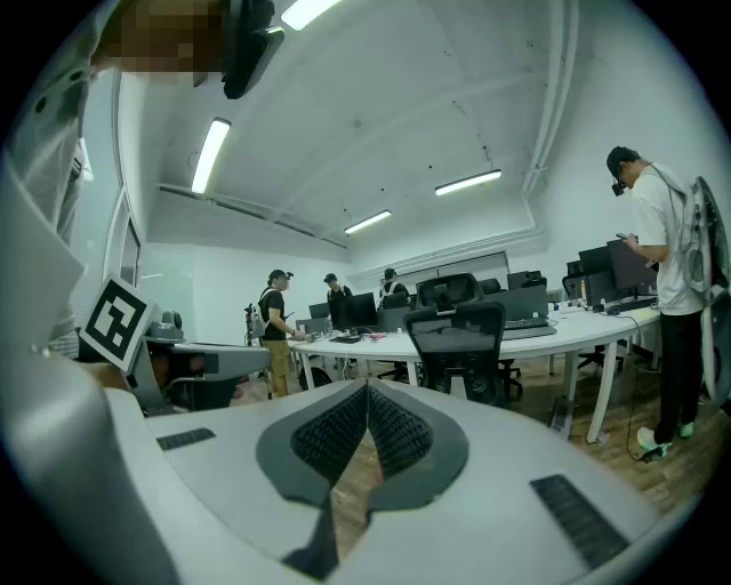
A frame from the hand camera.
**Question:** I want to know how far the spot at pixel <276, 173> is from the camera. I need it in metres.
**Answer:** roughly 2.456 metres

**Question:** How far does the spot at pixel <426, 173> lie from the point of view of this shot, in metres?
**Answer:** roughly 2.952 metres

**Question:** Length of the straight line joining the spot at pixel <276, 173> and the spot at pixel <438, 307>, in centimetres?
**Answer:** roughly 332.7 centimetres

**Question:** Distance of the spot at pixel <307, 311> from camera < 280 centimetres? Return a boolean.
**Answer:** false

